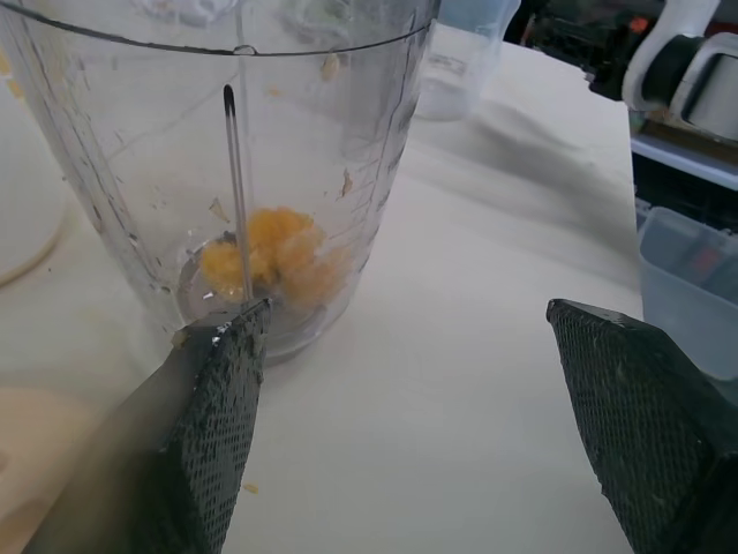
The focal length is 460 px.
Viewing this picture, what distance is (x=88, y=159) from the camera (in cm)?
10.5

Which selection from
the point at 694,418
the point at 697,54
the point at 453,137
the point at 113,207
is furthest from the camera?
the point at 453,137

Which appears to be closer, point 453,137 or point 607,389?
point 607,389

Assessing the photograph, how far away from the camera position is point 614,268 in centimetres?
32.3

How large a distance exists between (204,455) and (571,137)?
483 millimetres

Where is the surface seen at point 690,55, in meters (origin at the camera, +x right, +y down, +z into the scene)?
(0.220, -0.151, 0.309)

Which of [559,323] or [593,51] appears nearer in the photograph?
[559,323]

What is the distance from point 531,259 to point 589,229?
0.239ft

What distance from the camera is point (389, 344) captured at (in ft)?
0.800

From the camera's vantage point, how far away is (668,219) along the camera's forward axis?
995 mm

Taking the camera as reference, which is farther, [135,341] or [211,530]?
[135,341]

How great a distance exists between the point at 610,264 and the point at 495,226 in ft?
0.282

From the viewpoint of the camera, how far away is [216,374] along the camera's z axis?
0.067m

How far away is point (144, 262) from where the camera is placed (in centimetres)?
13.9

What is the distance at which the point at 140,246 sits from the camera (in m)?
0.130

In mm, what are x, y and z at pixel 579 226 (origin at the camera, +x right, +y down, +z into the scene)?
(163, -38, 351)

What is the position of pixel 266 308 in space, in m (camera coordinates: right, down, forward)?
(-0.022, 0.007, 0.101)

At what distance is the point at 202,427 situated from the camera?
61 mm

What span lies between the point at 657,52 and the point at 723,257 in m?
0.865

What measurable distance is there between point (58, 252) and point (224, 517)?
248 mm

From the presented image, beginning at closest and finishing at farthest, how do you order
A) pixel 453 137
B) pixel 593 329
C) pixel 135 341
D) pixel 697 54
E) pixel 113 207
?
pixel 593 329 → pixel 113 207 → pixel 135 341 → pixel 697 54 → pixel 453 137

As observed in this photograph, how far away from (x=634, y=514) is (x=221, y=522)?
0.063 metres

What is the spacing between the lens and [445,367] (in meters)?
0.239
